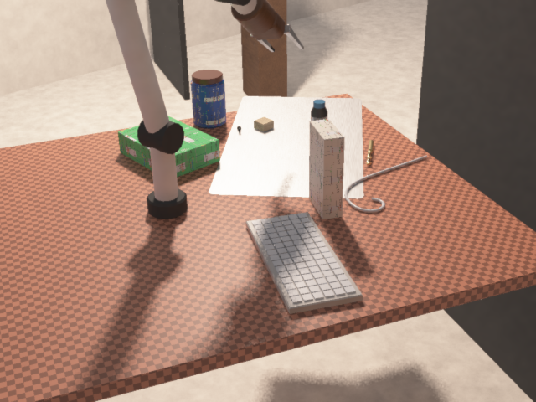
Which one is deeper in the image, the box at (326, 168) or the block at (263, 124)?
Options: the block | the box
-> the block
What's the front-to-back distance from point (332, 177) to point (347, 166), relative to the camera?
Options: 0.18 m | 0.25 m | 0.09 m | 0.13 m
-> 0.25 m
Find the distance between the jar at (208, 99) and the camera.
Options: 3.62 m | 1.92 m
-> 1.92 m
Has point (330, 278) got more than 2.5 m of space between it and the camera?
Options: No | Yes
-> No
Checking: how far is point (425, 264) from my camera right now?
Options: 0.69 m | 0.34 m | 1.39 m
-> 1.39 m
